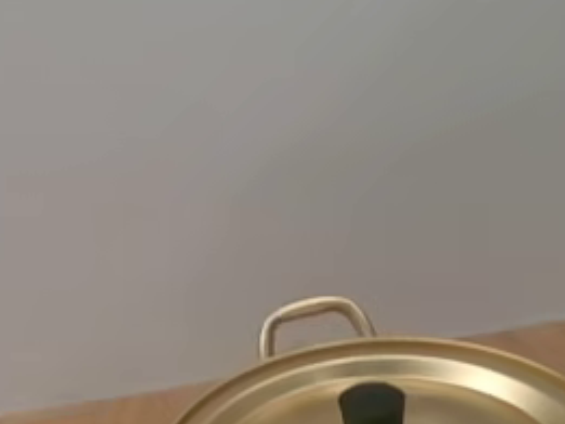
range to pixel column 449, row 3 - 468 mm
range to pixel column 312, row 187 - 488 mm
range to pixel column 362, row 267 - 510 mm
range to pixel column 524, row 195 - 512 mm
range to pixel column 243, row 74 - 462 mm
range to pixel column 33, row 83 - 444 mm
